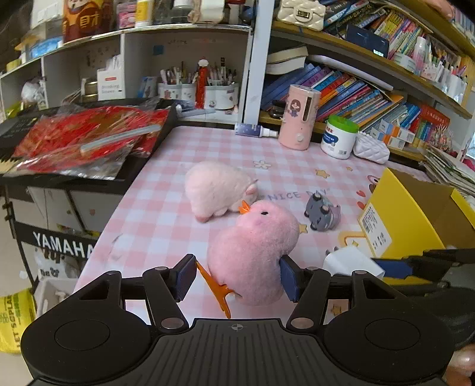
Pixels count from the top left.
How many cm is the pink plush pig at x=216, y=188 from the camera along each axis? The axes are x right, y down, z forward; give signed x, y, z.
Answer:
(-3.0, -2.3, 30.2)
Camera-frame coordinates of the pink cylinder (x right, y down, z forward), in cm?
Answer:
(15.5, -25.4, 47.9)
Could you estimate the x, y, z coordinates of the small toy car relative to the camera? I'd like them in cm, and the axes are x right, y down, z forward.
Answer:
(13.0, 1.7, 32.0)
